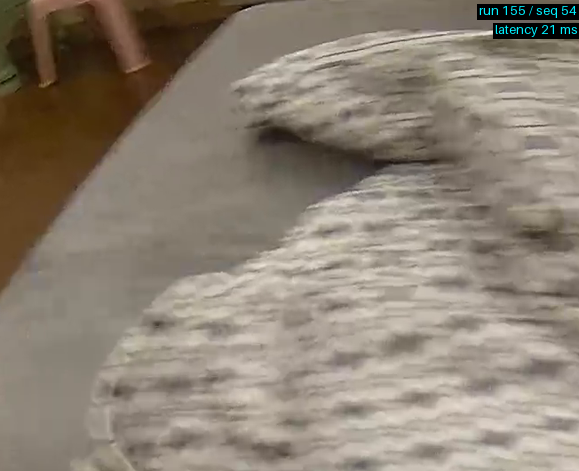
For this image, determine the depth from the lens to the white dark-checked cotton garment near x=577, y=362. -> around 18.7 centimeters
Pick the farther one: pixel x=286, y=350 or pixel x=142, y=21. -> pixel x=142, y=21
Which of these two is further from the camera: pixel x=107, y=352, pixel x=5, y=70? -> pixel x=5, y=70
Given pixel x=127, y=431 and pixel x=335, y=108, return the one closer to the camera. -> pixel x=127, y=431
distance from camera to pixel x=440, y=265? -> around 22.9 centimeters
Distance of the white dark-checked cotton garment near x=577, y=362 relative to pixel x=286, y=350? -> around 9.1 centimeters
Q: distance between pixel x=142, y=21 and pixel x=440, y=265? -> around 198.0 centimeters
